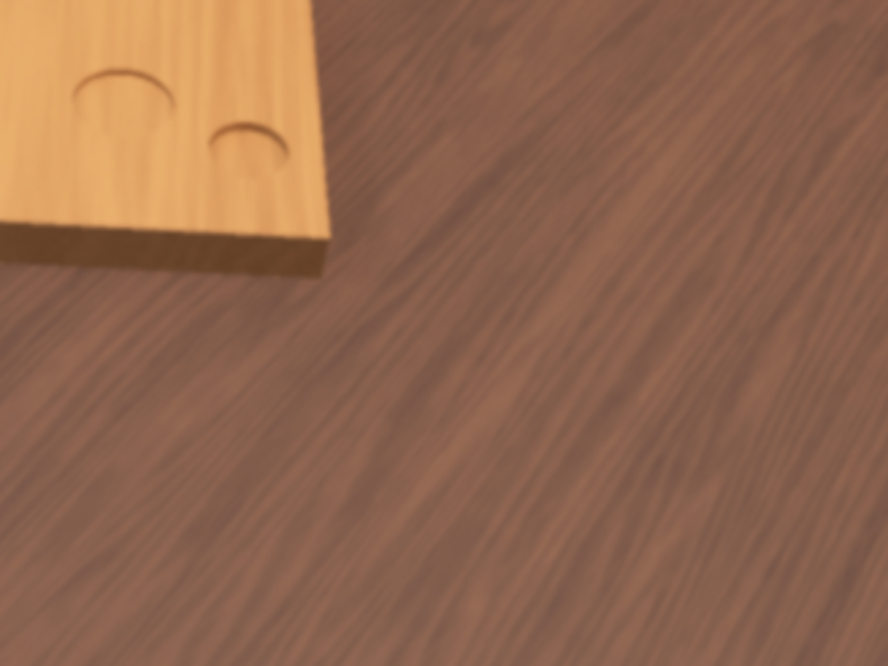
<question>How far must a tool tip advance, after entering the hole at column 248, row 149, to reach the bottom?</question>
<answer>0.5 cm</answer>
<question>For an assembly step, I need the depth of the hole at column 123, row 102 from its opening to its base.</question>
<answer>0.3 cm</answer>
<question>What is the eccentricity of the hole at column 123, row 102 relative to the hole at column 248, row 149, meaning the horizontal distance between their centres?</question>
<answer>5.2 cm</answer>
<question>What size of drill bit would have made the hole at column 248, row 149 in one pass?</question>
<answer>3.1 cm</answer>
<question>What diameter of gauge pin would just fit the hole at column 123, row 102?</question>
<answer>3.9 cm</answer>
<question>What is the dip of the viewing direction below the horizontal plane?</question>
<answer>48 deg</answer>
